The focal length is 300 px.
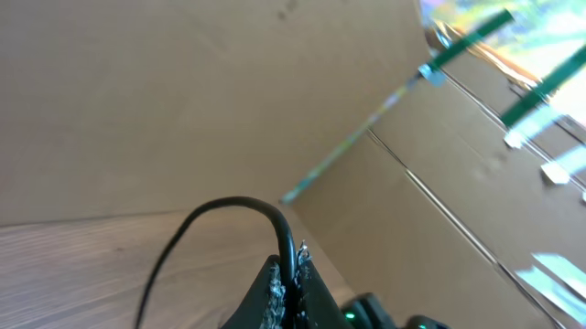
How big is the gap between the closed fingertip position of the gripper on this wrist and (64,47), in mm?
393

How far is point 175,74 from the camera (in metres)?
0.454

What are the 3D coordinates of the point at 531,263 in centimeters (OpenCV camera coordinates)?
(68.1, 28.3, 84.3)

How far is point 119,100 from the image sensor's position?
16.85 inches

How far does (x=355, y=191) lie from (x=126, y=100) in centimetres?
85.1

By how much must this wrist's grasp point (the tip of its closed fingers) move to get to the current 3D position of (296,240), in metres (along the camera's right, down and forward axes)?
(0.009, 0.238, 0.974)

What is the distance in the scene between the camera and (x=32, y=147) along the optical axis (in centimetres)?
40.0

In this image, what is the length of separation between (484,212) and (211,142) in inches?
32.74

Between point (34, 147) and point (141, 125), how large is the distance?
0.140 m

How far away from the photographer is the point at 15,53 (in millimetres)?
313

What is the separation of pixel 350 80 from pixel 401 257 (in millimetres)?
626

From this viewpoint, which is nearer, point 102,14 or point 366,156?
point 102,14

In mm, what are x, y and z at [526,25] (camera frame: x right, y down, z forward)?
(674, -407, 855)

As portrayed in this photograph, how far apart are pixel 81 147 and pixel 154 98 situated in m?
0.132

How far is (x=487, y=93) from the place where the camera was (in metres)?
0.907

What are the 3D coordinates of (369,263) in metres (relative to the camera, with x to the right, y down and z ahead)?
(0.273, 0.357, 1.073)

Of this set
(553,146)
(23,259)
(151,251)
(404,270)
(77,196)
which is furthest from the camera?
(404,270)

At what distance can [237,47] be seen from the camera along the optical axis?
1.595 feet

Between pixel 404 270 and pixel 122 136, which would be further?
pixel 404 270

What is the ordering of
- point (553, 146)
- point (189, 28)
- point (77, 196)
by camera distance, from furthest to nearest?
point (553, 146) → point (77, 196) → point (189, 28)

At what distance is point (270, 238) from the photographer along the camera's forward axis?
0.963m

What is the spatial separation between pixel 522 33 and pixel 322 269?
963mm

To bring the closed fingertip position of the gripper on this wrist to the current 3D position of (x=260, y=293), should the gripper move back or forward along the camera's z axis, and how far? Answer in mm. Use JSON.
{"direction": "back", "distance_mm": 28}

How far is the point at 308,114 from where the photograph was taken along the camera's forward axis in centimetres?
80.2

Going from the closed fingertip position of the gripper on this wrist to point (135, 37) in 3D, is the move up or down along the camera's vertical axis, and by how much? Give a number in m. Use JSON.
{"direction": "up", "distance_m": 0.196}

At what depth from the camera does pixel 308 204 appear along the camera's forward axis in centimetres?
121.3

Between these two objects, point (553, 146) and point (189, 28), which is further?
point (553, 146)
